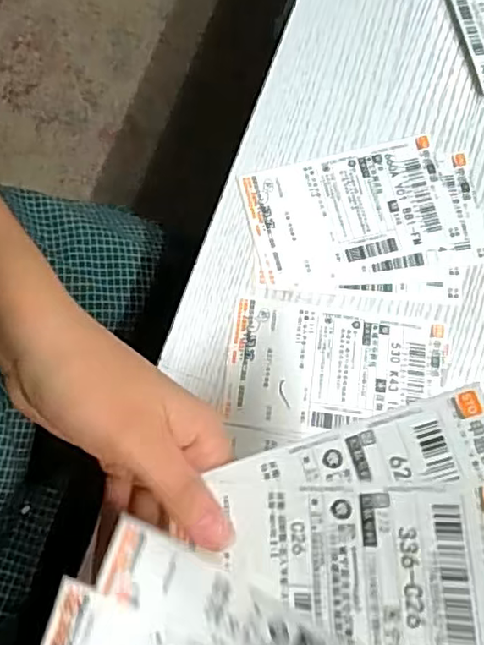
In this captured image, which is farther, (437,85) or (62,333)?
(437,85)

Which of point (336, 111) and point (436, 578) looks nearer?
point (436, 578)

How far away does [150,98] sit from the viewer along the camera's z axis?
110.1cm

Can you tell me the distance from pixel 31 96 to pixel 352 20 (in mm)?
852

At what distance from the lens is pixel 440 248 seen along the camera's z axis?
1.222 feet

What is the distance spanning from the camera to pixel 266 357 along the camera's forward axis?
36.0cm

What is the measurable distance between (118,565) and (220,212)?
0.21m

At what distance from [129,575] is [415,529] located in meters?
0.11

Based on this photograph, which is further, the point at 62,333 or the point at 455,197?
the point at 455,197

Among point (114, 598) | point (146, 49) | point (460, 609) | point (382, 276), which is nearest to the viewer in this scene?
point (460, 609)

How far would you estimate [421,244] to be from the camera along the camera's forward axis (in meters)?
0.37

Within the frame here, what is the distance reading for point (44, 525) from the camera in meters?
0.48

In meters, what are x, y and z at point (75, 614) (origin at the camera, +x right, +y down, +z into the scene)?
(-0.065, 0.112, 0.244)

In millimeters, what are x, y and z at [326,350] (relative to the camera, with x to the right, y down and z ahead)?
(51, 15, 361)

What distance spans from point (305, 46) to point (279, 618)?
33.6 cm

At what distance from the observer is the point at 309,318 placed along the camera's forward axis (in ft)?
1.19

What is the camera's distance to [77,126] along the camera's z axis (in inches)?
41.93

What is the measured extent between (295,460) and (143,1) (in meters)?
1.13

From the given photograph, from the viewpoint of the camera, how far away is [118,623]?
0.794 ft

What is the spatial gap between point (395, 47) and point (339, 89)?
0.168 ft

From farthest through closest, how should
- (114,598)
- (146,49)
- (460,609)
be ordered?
(146,49) > (114,598) > (460,609)

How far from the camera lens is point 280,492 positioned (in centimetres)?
23.5

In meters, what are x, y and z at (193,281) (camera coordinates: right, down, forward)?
(-0.030, -0.027, 0.363)
